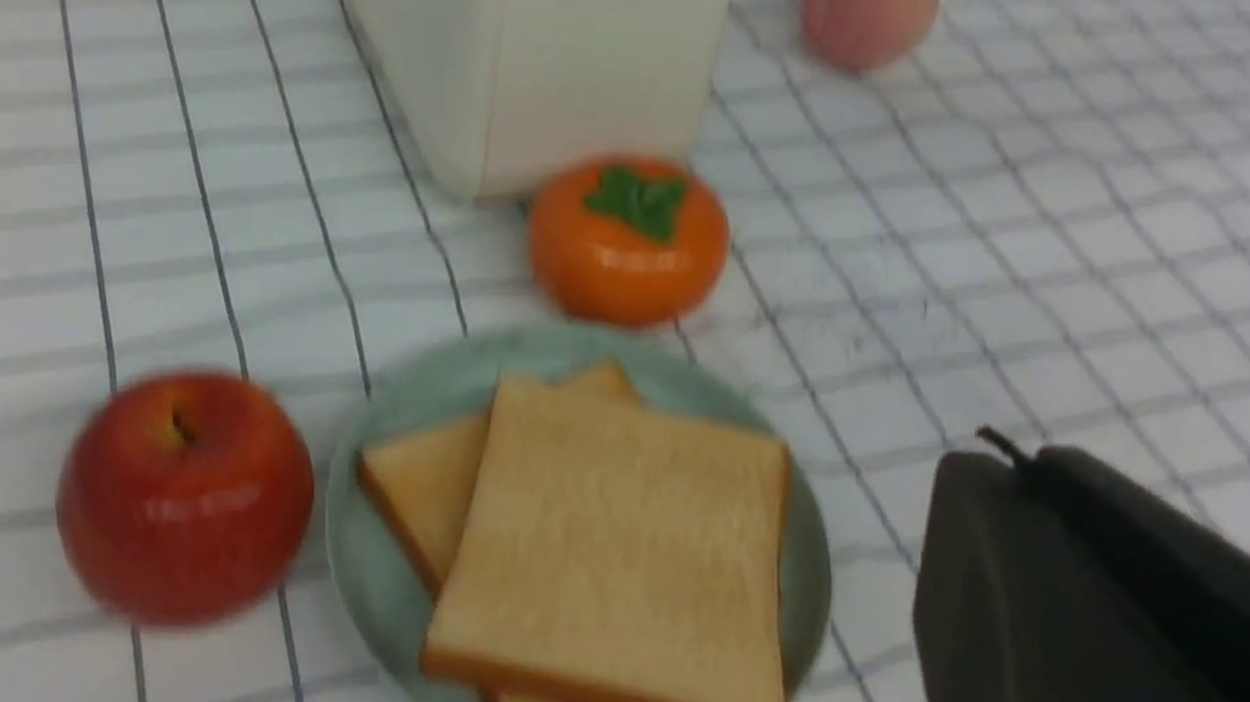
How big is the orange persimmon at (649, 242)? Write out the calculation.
True size ≈ 8.7 cm
Edge pixels: (529, 242), (728, 242)
Size in the image = 728 - 529 = 199 px
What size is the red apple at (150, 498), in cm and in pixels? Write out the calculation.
True size ≈ 7.8 cm
Edge pixels: (57, 498), (313, 498)
Size in the image = 313 - 57 = 256 px
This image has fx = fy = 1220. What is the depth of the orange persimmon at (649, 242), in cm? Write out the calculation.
Depth = focal length × true size / size in the image = 1220 × 8.7 / 199 = 53.3 cm
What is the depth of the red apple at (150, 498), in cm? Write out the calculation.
Depth = focal length × true size / size in the image = 1220 × 7.8 / 256 = 37.2 cm
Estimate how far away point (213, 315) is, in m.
0.515
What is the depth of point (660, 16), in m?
0.509
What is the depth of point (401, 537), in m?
0.441
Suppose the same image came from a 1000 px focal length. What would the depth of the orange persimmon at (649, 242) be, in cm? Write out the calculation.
Depth = focal length × true size / size in the image = 1000 × 8.7 / 199 = 43.7 cm
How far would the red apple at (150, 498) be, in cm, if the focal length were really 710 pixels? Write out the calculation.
Depth = focal length × true size / size in the image = 710 × 7.8 / 256 = 21.6 cm
